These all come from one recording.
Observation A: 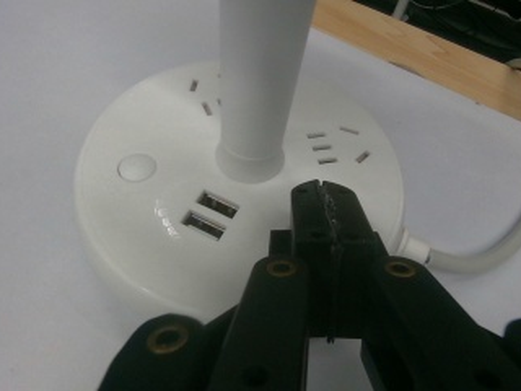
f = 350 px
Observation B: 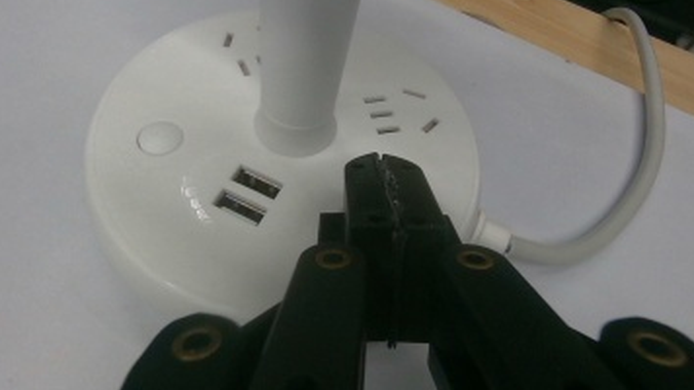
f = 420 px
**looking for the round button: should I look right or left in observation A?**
left

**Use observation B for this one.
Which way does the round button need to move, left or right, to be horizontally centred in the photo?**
right

